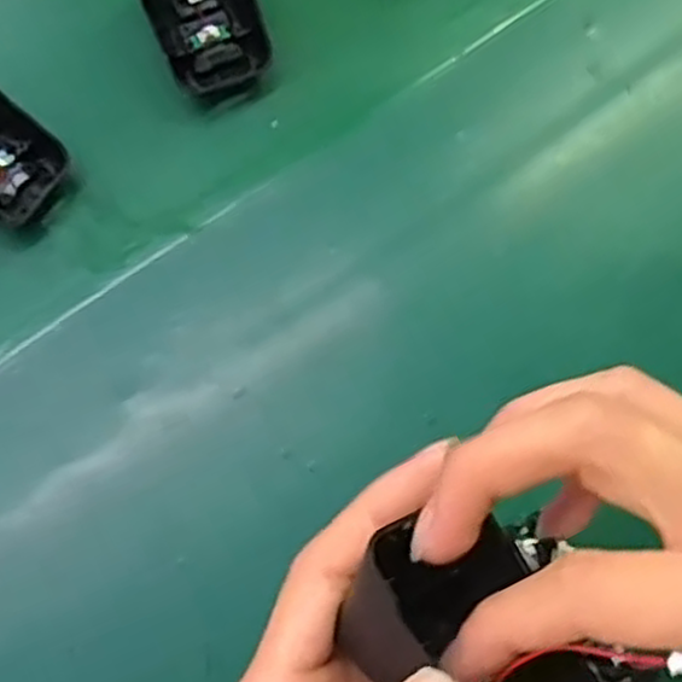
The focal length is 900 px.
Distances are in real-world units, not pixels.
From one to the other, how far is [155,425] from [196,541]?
0.047 m

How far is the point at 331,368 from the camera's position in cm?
35.2

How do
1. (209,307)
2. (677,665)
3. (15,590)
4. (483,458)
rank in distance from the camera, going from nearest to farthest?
(677,665) → (483,458) → (15,590) → (209,307)

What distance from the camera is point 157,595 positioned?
33.0cm

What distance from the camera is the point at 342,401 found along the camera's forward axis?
350mm

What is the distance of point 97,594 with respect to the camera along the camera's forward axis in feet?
1.073

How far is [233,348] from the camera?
35.5 centimetres

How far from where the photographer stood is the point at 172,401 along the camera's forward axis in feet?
1.145

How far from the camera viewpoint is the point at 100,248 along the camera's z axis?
37.6cm

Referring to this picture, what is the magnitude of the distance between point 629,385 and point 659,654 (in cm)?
6.3

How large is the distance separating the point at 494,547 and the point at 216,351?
0.166 meters

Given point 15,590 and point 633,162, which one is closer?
point 15,590

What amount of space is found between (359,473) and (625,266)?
0.140 m

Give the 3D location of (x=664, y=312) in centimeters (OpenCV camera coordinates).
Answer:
(13.3, -1.2, 36.8)

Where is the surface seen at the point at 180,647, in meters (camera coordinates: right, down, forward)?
(-0.060, 0.114, 0.327)

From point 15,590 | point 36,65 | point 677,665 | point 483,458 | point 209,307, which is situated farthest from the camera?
point 36,65

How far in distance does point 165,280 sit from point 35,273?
57 millimetres

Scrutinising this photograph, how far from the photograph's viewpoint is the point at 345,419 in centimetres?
34.9

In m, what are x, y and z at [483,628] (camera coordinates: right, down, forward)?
(0.032, 0.065, 0.198)

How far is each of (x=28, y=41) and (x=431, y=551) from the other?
0.311 m

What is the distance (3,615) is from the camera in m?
0.326

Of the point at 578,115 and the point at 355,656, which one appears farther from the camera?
the point at 578,115

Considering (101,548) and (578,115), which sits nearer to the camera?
(101,548)
